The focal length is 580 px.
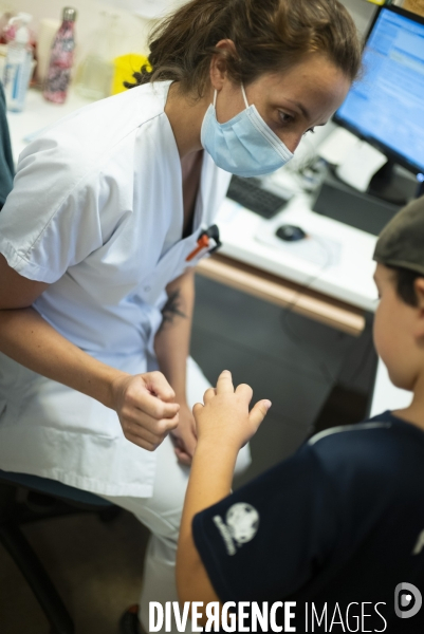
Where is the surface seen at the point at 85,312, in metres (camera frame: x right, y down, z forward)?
(-0.23, -0.01, 1.07)

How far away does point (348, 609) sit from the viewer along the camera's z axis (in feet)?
2.27

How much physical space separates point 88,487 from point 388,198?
3.74 ft

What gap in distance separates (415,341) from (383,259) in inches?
4.0

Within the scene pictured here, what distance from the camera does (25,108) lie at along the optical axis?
5.22ft

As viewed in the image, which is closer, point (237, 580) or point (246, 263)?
point (237, 580)

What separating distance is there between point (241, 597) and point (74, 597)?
3.08ft

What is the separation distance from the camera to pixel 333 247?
1527 mm

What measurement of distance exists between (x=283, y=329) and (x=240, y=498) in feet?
5.76

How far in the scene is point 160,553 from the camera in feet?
3.80

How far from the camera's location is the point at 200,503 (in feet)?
2.28

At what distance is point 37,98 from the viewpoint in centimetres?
167

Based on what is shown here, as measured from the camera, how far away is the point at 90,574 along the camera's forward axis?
1.48 metres

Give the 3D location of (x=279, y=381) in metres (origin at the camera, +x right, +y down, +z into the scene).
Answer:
(0.26, 0.25, 2.27)

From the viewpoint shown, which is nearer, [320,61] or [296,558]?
[296,558]

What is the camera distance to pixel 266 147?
976 millimetres

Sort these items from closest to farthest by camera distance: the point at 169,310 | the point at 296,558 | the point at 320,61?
the point at 296,558, the point at 320,61, the point at 169,310

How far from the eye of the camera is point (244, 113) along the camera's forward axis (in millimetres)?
938

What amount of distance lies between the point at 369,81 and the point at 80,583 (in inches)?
59.4

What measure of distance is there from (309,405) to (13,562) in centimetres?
121

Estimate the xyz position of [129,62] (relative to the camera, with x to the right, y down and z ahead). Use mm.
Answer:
(-228, -703, 1610)

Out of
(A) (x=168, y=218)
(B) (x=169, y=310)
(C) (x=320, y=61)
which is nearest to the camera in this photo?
(C) (x=320, y=61)

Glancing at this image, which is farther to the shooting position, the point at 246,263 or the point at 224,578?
the point at 246,263
